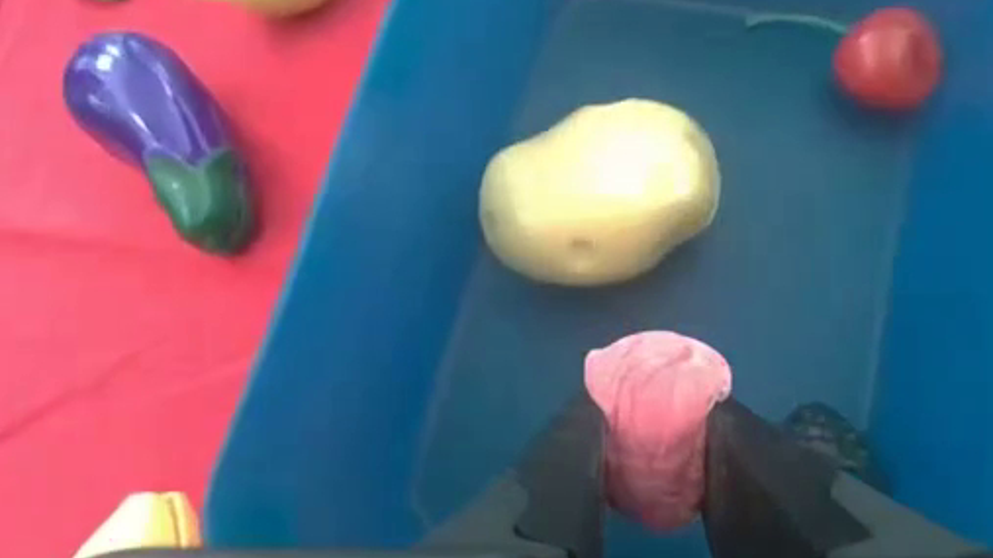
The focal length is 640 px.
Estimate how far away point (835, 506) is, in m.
0.067
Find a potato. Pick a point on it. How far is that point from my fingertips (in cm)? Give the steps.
Where the fingertips would meet: at (638, 434), depth ~ 10.9 cm
Potato: at (600, 190), depth ~ 14.3 cm
Ahead = object depth - fingertip depth = 14.3 - 10.9 = 3.4 cm
Right of the fingertips ~ -0.5 cm
Down from the fingertips ~ -4.9 cm
Straight-line distance = sqrt(ahead**2 + right**2 + down**2) = sqrt(3.4**2 + (-0.5)**2 + (-4.9)**2) = 6.0 cm
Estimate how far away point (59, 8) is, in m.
0.223
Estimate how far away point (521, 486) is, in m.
0.072
